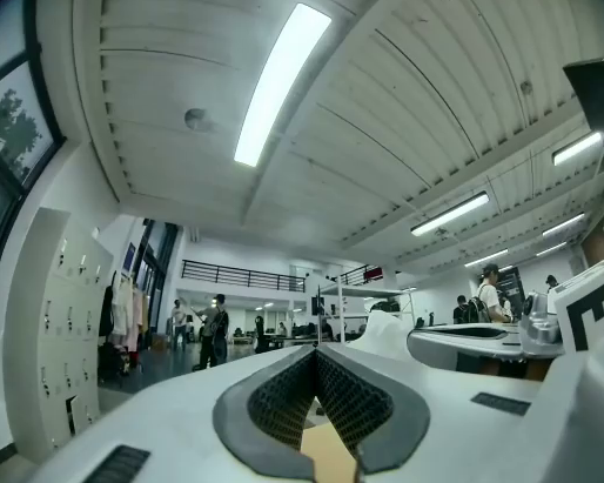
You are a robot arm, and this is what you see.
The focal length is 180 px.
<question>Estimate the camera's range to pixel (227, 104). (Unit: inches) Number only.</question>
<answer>47.9</answer>
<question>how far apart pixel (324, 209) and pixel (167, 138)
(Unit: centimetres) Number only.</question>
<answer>205.5</answer>
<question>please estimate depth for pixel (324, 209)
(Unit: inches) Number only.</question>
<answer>98.9</answer>
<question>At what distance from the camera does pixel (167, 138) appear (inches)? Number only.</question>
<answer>55.3</answer>
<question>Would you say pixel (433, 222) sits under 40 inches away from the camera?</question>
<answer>no</answer>
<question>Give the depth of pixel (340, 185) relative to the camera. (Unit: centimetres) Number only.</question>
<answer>206.5</answer>
